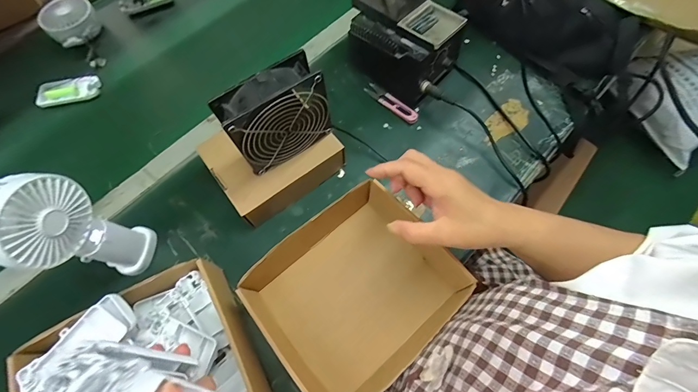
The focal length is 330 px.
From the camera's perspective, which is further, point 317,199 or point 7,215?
point 317,199

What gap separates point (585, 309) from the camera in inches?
9.77

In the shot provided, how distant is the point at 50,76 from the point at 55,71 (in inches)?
0.50

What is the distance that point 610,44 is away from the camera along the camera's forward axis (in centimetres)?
52.3

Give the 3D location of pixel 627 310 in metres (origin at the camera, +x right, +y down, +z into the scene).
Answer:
(0.191, 0.079, 0.226)

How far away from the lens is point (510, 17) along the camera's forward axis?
0.55 metres

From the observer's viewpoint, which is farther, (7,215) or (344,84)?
(344,84)

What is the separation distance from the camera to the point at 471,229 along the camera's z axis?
31.0 centimetres

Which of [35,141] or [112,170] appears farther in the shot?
[112,170]

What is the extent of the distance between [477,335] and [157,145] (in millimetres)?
772

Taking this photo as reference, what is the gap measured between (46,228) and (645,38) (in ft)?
2.90

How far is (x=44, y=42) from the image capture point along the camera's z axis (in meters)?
0.63

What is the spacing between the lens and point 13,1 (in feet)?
1.94

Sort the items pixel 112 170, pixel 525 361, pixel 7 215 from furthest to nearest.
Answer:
1. pixel 112 170
2. pixel 7 215
3. pixel 525 361

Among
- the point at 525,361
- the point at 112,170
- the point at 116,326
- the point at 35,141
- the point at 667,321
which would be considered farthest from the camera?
the point at 112,170

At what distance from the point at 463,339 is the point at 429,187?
0.14 m

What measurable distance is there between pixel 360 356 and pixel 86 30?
71.4 centimetres

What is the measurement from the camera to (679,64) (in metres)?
1.17

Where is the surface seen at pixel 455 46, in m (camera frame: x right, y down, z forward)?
(0.164, -0.231, 0.507)

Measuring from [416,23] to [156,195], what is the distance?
0.45 metres

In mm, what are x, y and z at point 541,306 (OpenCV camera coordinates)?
(159, 91, 271)

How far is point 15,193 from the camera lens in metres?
0.28

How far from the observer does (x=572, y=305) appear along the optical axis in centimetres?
25.7
